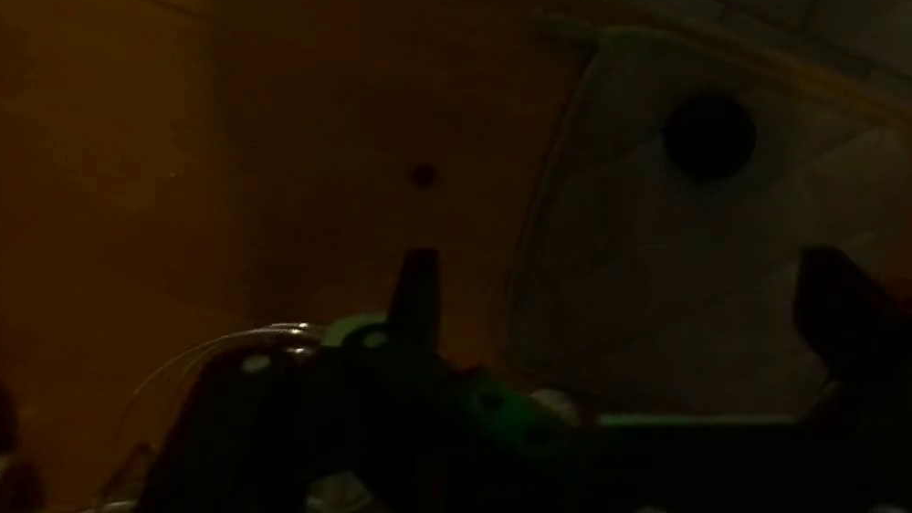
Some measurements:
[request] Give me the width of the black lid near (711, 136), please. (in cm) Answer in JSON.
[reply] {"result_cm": 4.8}
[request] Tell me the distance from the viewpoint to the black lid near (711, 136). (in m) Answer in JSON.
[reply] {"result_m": 0.367}
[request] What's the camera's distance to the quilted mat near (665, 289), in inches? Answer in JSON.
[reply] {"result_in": 15.5}
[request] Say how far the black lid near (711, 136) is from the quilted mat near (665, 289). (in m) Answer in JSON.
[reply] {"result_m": 0.094}
